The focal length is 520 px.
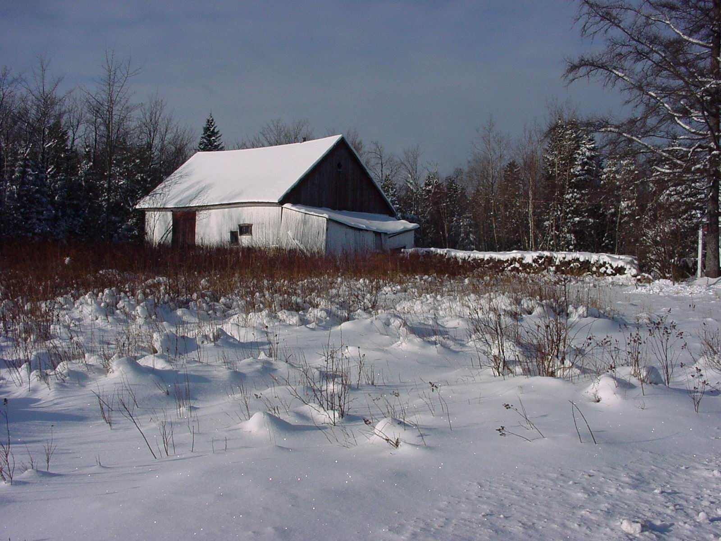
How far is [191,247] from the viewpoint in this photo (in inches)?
701

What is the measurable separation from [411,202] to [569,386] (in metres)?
45.6

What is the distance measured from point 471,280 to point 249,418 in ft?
32.7

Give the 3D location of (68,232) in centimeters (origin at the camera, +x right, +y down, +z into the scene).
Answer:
(-1696, -221, 3000)

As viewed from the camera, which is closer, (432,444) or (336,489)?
(336,489)

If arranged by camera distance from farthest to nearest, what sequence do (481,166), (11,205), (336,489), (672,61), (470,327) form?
(481,166), (11,205), (672,61), (470,327), (336,489)

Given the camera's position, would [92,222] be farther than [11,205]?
Yes

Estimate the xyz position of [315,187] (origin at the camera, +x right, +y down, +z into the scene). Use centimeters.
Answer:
(-229, -418, 2614)

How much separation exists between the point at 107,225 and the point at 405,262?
802 inches

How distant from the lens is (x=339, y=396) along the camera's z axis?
3.66 m

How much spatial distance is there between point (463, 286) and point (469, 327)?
197 inches

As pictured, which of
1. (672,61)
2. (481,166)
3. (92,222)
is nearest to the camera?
(672,61)

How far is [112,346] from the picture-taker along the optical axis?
623 centimetres

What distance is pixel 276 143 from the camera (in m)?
51.0

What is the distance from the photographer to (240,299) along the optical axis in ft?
30.0

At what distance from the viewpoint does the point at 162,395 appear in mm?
4270

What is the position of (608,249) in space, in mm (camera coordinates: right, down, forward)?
(16375, -1383, 34125)

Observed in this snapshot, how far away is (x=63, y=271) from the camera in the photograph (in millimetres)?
11047

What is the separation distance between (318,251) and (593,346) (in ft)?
42.3

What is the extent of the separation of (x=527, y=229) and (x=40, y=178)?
30.9 meters

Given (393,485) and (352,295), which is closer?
(393,485)

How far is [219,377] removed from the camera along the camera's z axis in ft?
15.5

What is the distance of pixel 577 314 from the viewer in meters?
7.61
